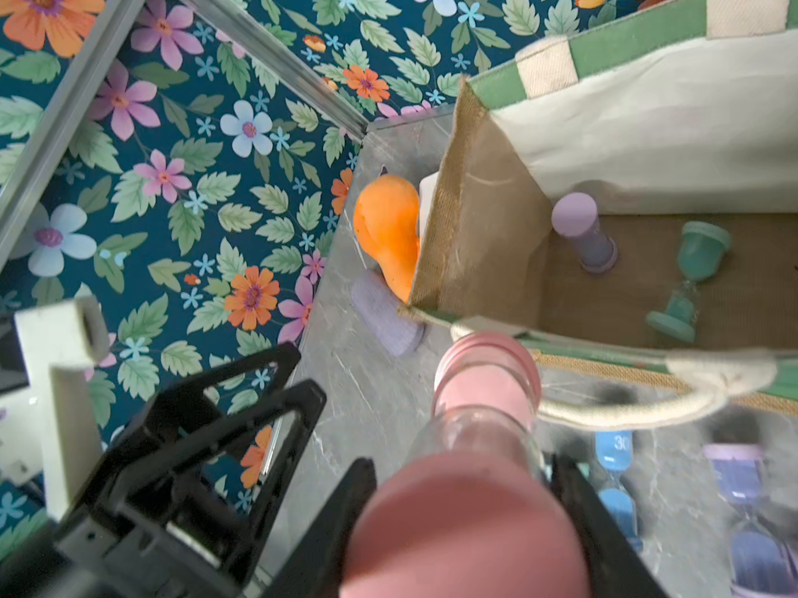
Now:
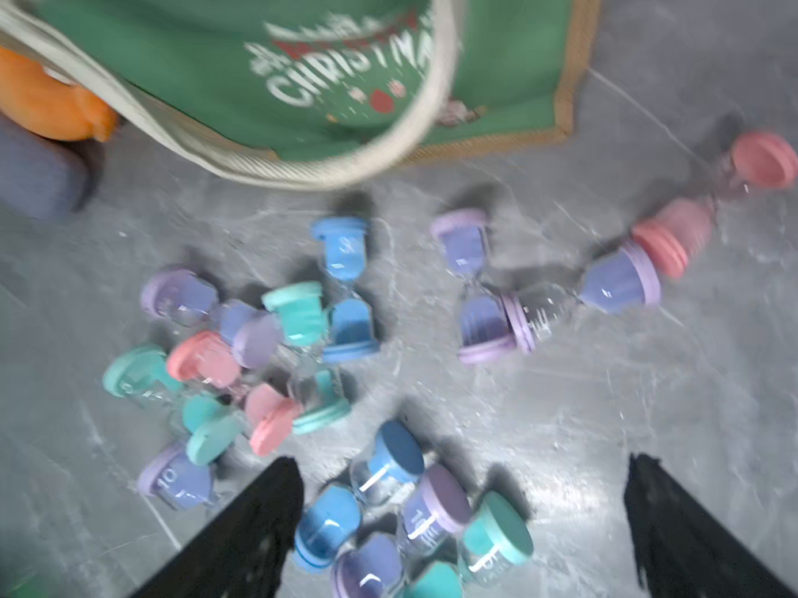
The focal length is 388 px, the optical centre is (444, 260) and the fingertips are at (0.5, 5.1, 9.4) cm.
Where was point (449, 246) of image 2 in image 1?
[724, 474]
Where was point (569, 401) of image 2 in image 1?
out of view
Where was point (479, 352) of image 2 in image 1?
out of view
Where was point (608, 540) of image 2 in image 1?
out of view
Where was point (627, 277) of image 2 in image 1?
out of view
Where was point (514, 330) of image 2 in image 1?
out of view
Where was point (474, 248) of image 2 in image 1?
[751, 480]
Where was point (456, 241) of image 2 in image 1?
[733, 472]
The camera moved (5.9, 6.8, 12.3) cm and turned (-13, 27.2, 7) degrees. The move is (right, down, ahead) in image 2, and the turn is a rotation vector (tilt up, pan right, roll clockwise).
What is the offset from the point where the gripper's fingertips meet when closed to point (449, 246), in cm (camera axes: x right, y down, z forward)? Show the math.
In image 1: (724, 474)
Lens distortion: small, but non-square pixels can throw off triangulation
Estimated depth ~ 29.1 cm
Right of the camera ~ 0.4 cm
Down from the camera ~ -0.9 cm
Offset = (right, down, depth) - fingertips = (0.4, -0.9, 29.1) - (0.5, 5.1, 9.4) = (-0.1, -6.0, 19.7) cm
Would closing now pinch that exact spot? no
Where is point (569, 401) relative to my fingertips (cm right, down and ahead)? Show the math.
In image 1: out of view, so can't triangulate
Estimated depth ~ 29.0 cm
Right of the camera ~ 9.3 cm
Down from the camera ~ 9.9 cm
Offset = (right, down, depth) - fingertips = (9.3, 9.9, 29.0) - (0.5, 5.1, 9.4) = (8.8, 4.8, 19.6) cm
Would closing now pinch that exact spot? no
